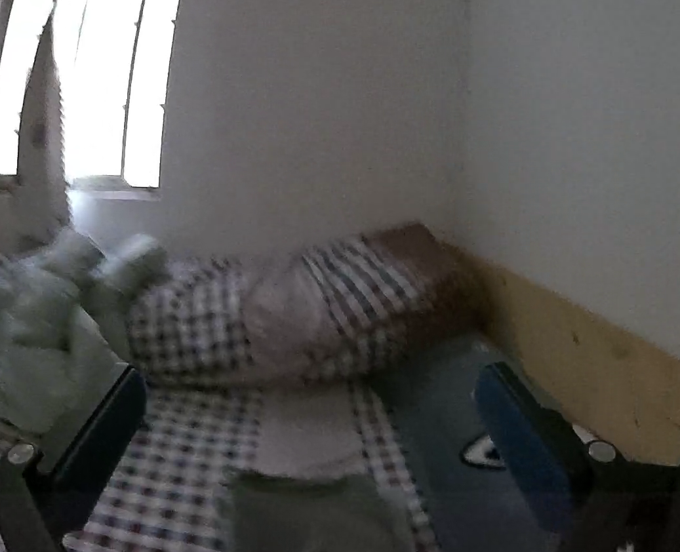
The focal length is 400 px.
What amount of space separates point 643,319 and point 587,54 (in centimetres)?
65.0

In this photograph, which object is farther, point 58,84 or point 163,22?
point 163,22

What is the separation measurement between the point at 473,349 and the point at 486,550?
62.7 centimetres

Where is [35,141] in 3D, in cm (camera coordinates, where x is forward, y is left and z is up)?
(113.7, 114.4, 49.1)

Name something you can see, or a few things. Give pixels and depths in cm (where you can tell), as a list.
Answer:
- bright window [91, 71]
- wooden side board [635, 385]: 60.3 cm

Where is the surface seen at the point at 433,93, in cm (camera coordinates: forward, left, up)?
(141.9, -37.1, 69.9)

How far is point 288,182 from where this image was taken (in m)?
1.420

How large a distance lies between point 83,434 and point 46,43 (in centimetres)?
168.2

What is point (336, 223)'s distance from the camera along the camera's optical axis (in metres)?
1.487

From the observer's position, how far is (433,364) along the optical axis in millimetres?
1065

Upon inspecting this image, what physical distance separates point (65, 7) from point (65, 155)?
25.43 inches

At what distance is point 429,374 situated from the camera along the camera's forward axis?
1.035 meters

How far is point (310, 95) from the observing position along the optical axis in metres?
1.349

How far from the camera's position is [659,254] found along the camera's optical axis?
2.022 feet

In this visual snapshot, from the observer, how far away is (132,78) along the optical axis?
51.55 inches

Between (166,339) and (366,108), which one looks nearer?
(166,339)

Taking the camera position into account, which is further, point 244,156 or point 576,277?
point 244,156

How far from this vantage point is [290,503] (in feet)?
1.943
